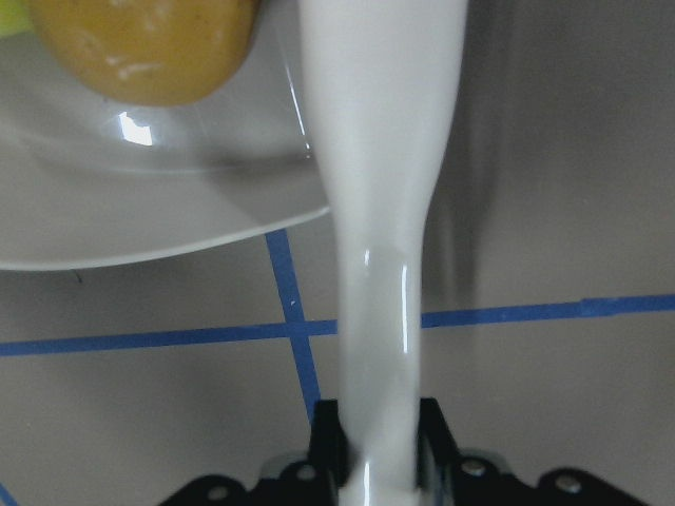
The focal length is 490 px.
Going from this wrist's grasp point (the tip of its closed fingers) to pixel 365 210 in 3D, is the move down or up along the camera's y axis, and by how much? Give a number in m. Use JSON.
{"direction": "up", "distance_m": 0.071}

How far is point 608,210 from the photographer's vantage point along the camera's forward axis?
20.4 cm

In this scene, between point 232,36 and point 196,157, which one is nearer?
point 232,36

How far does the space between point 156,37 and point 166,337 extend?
0.522 ft

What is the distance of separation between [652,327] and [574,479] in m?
0.17

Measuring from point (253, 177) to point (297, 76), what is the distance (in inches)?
1.73

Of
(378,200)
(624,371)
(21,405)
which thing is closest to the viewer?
(378,200)

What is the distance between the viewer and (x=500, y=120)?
0.610 feet

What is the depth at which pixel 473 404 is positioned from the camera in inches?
10.62

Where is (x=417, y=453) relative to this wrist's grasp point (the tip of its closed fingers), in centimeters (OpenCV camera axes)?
(1.1, 0.1, -1.5)

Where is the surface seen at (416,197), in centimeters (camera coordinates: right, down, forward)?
(2.0, -1.4, 13.3)

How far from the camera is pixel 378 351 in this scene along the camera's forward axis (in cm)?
13.8

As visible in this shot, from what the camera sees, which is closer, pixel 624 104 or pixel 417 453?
pixel 417 453

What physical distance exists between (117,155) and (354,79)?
0.408 ft

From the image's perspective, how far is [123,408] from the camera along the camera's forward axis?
283 mm

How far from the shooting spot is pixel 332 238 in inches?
8.57

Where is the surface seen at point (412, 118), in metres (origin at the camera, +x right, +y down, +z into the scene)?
(0.018, -0.034, 0.127)

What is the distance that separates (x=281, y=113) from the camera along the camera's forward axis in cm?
18.7

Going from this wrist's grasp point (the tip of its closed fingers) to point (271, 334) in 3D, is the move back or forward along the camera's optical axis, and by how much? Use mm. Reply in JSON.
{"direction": "forward", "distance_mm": 89}

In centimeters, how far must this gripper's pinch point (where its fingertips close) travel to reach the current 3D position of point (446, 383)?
11.2

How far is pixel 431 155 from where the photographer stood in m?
0.13

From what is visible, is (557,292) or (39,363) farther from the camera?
(39,363)

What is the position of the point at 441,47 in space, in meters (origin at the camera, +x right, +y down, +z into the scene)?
(0.025, -0.051, 0.123)

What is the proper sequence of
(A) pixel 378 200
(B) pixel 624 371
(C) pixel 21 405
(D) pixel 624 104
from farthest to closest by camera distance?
(C) pixel 21 405, (B) pixel 624 371, (D) pixel 624 104, (A) pixel 378 200

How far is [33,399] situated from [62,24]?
0.755 ft

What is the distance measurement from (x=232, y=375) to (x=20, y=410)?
137 millimetres

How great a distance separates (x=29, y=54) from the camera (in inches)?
7.07
